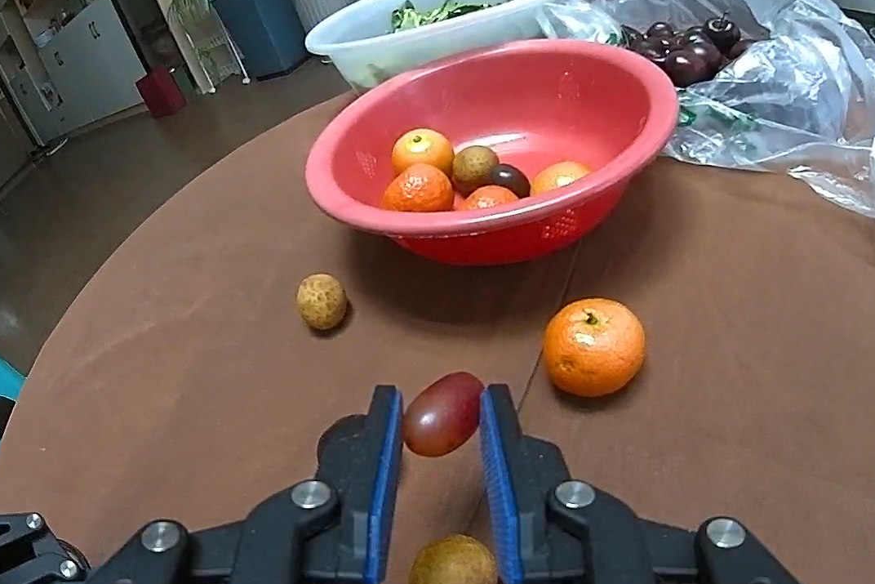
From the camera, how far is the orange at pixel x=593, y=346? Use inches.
6 in
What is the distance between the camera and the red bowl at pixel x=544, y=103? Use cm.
31 cm
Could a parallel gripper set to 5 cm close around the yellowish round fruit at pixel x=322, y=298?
yes
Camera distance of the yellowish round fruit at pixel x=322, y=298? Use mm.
234 mm
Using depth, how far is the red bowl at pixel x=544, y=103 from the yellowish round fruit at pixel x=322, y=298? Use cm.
19 cm
